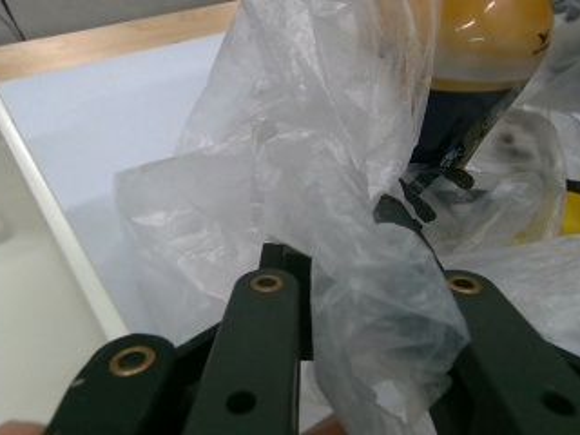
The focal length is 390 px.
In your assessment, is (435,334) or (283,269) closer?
(435,334)

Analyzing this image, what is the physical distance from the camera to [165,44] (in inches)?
14.50

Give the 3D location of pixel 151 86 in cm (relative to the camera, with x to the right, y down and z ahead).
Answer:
(-10.3, -9.8, 29.4)

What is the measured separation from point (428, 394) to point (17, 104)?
312 mm

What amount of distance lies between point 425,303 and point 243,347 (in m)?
0.030

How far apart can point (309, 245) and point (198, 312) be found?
0.311ft

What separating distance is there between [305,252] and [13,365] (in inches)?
5.75

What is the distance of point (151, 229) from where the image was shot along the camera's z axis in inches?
7.11

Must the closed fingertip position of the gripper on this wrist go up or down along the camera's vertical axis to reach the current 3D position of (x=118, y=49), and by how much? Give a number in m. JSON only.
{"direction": "up", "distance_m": 0.159}

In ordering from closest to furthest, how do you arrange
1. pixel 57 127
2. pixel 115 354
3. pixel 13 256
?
pixel 115 354 → pixel 13 256 → pixel 57 127

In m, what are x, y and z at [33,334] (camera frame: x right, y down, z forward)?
(-0.109, 0.050, 0.169)

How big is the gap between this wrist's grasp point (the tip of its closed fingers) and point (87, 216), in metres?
0.159

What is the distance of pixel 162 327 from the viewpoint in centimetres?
17.2

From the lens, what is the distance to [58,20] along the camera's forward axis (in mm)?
1714

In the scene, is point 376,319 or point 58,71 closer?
point 376,319

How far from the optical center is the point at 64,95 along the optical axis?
281 millimetres

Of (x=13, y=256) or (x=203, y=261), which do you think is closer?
(x=203, y=261)

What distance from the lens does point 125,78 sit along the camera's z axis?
0.977 feet

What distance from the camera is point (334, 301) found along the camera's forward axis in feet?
0.237

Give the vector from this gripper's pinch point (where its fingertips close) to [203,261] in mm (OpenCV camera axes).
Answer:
(-50, 13, 56)

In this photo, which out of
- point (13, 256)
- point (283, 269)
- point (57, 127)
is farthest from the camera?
point (57, 127)

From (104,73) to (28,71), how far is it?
7.6 cm

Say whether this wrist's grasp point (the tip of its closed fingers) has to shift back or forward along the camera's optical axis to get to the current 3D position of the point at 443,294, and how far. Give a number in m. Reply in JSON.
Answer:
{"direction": "back", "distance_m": 0.046}

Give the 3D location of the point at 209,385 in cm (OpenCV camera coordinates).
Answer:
(-1.1, 2.3, 5.3)

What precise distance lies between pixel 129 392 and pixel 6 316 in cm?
15.8

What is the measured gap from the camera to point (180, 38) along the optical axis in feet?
1.236

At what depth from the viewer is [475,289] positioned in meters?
0.074
